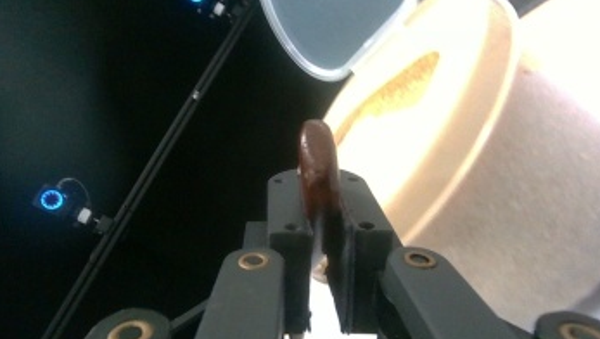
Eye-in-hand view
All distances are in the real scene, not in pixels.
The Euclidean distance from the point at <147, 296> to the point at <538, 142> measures 1171 mm.
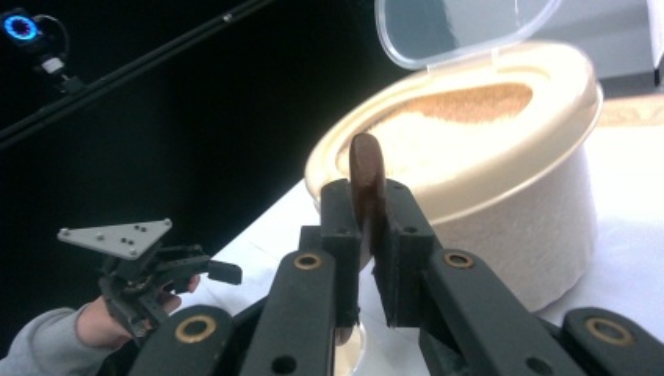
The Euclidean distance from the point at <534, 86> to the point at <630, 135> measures 211 mm.
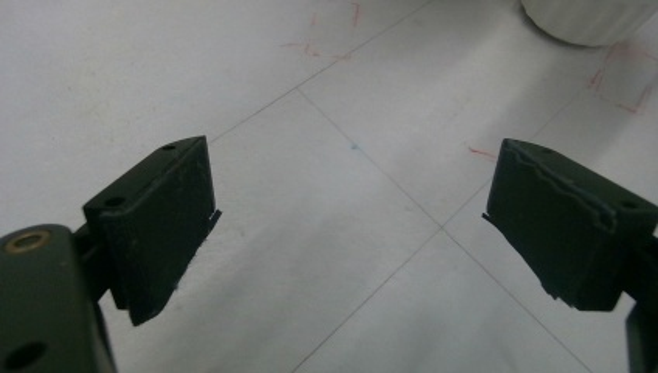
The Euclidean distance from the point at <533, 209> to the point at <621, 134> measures 121 mm.
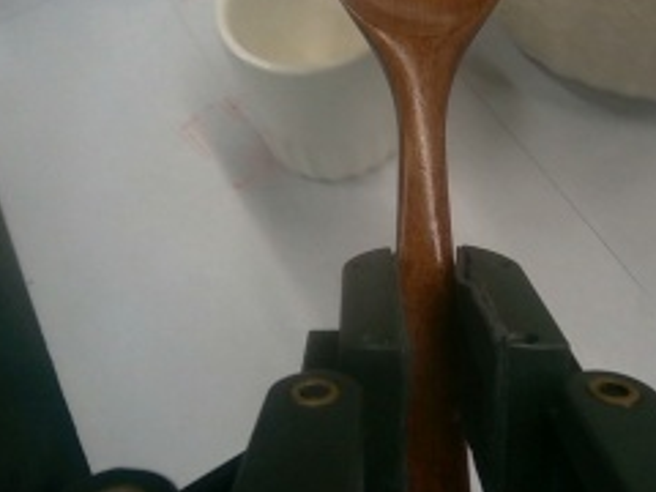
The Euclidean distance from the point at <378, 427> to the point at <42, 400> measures 295 mm.
